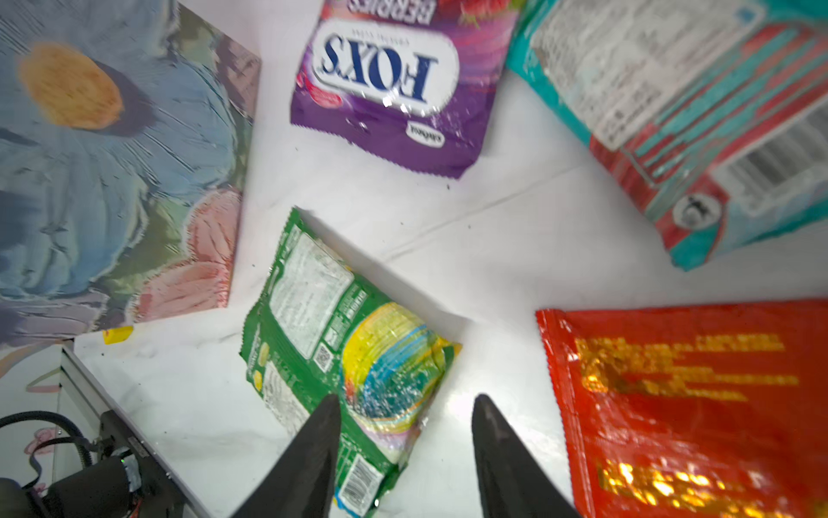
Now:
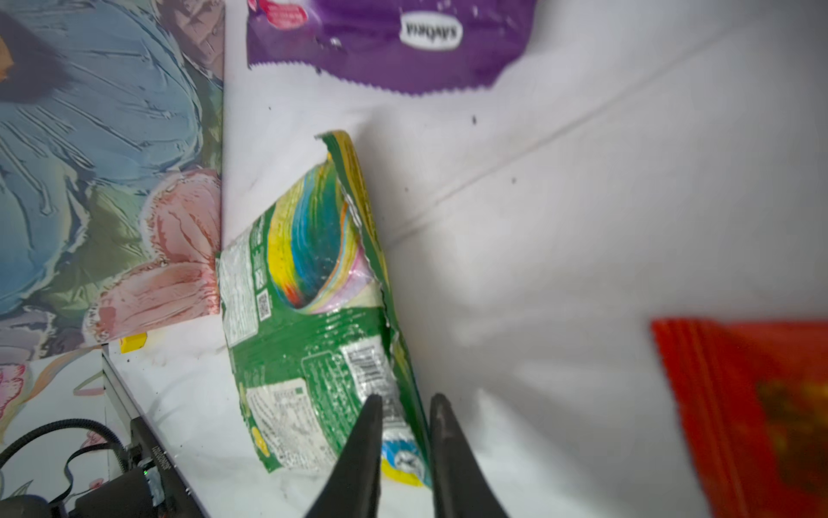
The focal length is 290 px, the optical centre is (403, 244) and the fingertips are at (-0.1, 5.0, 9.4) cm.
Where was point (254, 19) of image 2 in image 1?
[299, 92]
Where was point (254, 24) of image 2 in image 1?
[299, 96]
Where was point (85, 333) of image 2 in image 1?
[126, 314]
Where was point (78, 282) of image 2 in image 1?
[130, 272]
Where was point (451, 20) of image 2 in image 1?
[438, 132]
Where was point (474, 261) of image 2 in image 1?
[444, 272]
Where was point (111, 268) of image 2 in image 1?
[155, 262]
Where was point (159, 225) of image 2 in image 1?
[195, 230]
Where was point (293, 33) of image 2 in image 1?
[330, 111]
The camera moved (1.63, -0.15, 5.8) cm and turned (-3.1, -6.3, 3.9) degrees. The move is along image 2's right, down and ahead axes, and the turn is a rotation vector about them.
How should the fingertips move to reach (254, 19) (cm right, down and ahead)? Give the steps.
Same point in image 1: (299, 92)
Lens distortion: small
Corrected for the turn = (299, 92) rotated by (3.1, 6.3, -3.9) degrees = (321, 84)
Parallax in x = 321 - 254 = 67 px
Pixels from centre = 321 - 403 = -82 px
Depth = (focal length * move right - pixels from centre * move ahead) / parallax = (290 * 1.63 - (-82) * 5.8) / 67 = (472.7 - (-475.6)) / 67 = 948.3 / 67 = 14.2 cm
Right of the camera ~ -7.3 cm
Down from the camera ~ -10.3 cm
Offset = (right, down, depth) - fingertips = (-7.3, -10.3, 14.2) - (-0.1, 5.0, 9.4) = (-7.2, -15.3, 4.8) cm
Between the fingers? no
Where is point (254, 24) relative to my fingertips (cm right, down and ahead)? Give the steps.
Same point in image 1: (299, 96)
Lens distortion: small
Corrected for the turn = (299, 96) rotated by (3.1, 6.3, -3.9) degrees = (321, 88)
Parallax in x = 321 - 254 = 67 px
Pixels from centre = 321 - 403 = -82 px
Depth = (focal length * move right - pixels from centre * move ahead) / parallax = (290 * 1.63 - (-82) * 5.8) / 67 = (472.7 - (-475.6)) / 67 = 948.3 / 67 = 14.2 cm
Right of the camera ~ -7.3 cm
Down from the camera ~ -10.1 cm
Offset = (right, down, depth) - fingertips = (-7.3, -10.1, 14.2) - (-0.1, 5.0, 9.4) = (-7.2, -15.1, 4.8) cm
Between the fingers? no
